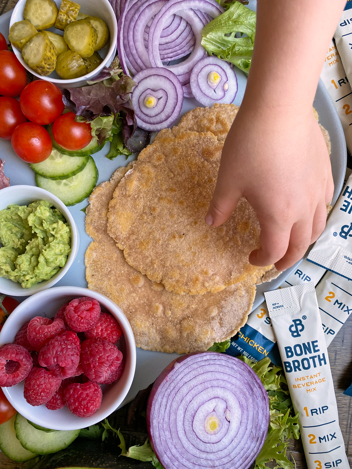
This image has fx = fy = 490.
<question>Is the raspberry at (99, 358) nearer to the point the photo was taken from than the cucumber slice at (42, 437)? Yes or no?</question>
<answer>Yes</answer>
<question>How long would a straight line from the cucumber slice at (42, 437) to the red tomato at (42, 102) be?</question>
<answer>About 0.218 m</answer>
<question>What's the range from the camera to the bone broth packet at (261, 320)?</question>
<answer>About 0.349 m</answer>
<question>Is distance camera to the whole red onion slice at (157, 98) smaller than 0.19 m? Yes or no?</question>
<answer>No</answer>
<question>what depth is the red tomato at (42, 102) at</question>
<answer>About 0.312 m</answer>
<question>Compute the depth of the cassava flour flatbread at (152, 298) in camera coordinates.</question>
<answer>About 0.335 m</answer>
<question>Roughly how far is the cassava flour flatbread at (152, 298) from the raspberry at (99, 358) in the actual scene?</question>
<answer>About 0.067 m</answer>
